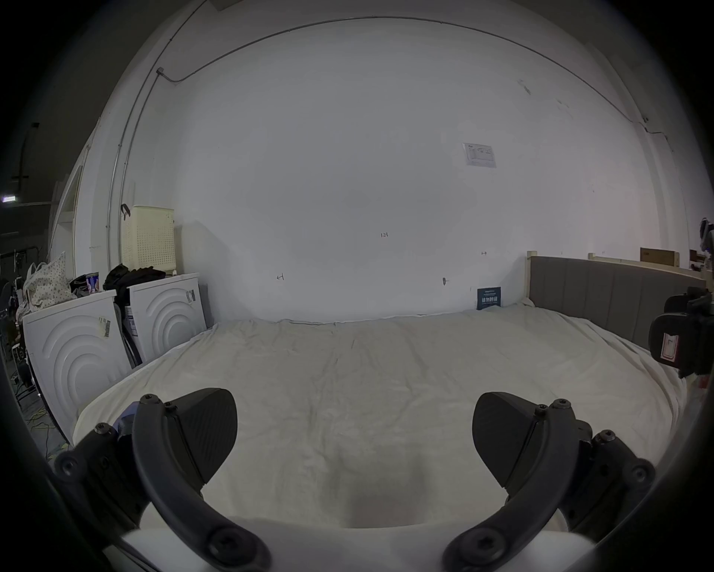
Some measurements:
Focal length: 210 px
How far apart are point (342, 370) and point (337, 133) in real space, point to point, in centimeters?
Estimated: 128.4 centimeters.

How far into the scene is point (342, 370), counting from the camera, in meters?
I'd estimate 0.620 meters.

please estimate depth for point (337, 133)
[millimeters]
Roughly 1077 millimeters.

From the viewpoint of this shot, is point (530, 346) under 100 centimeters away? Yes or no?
Yes

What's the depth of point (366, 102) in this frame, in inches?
Approximately 40.2 inches.

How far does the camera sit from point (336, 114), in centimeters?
The camera is 105.0 centimeters from point (336, 114).

